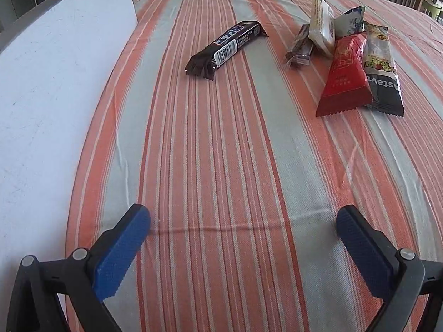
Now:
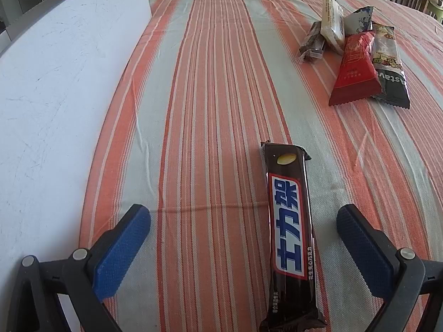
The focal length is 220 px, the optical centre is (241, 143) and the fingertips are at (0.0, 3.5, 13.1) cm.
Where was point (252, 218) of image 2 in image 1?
[230, 242]
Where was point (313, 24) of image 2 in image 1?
[302, 27]
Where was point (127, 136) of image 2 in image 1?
[107, 153]
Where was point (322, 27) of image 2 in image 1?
[310, 31]
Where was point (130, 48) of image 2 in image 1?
[114, 58]
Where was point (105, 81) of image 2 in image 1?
[85, 96]
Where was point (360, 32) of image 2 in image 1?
[351, 34]
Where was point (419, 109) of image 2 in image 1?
[414, 114]
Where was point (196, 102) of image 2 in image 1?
[176, 117]
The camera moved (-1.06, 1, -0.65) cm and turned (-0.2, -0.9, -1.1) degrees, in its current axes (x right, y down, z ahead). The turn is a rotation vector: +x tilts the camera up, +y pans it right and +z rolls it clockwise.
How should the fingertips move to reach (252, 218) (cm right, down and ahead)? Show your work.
Match in image 1: (230, 242)
Lens distortion: too large to triangulate
Depth by eye ≈ 11.0 cm
Right of the camera ≈ 0.6 cm
Down from the camera ≈ 4.0 cm
Offset = (right, down, depth) − fingertips = (0.6, 4.0, 11.0) − (0.0, 3.5, 13.1) = (0.6, 0.5, -2.1) cm
Between the fingers? yes
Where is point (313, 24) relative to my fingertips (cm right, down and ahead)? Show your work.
Match in image 1: (302, 27)
Lens distortion: too large to triangulate
Depth by eye ≈ 22.9 cm
Right of the camera ≈ 8.7 cm
Down from the camera ≈ -14.4 cm
Offset = (right, down, depth) − fingertips = (8.7, -14.4, 22.9) − (0.0, 3.5, 13.1) = (8.7, -17.9, 9.8) cm
Between the fingers? no
